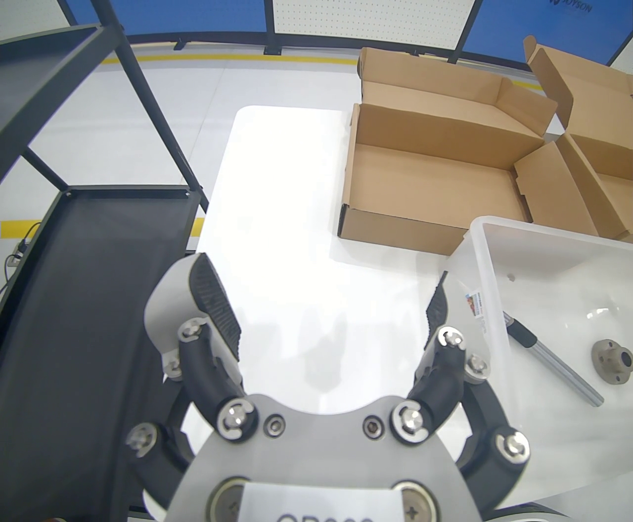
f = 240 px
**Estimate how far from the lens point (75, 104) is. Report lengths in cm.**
Roughly 157 cm.

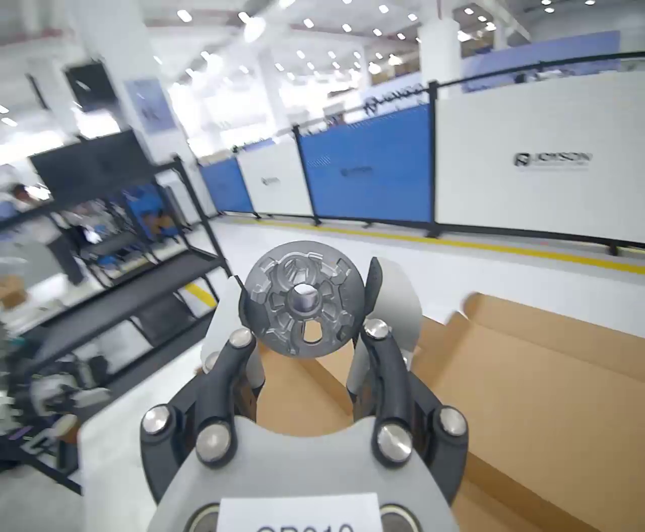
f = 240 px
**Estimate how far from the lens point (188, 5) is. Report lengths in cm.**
Roughly 346 cm.

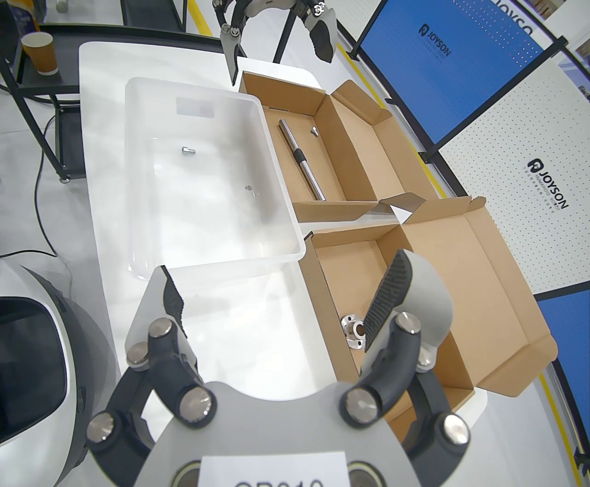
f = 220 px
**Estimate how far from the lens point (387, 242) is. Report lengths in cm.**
Roughly 47 cm.

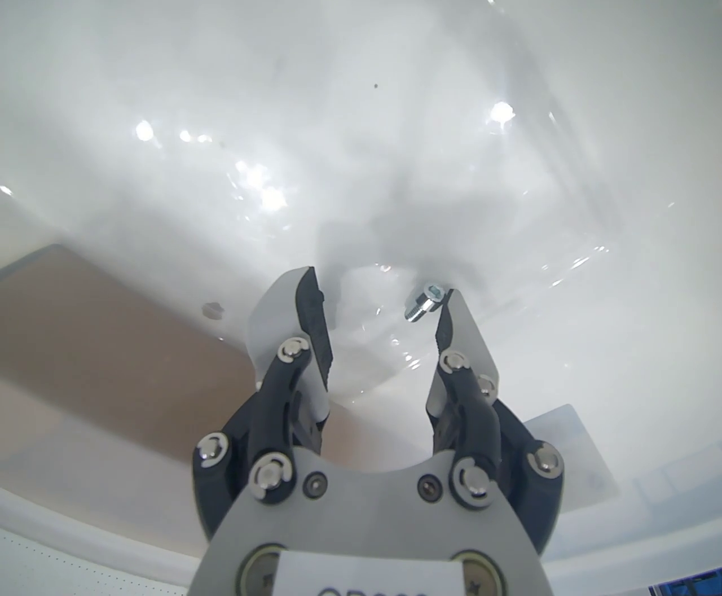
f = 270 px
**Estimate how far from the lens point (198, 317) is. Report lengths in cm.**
Roughly 14 cm.

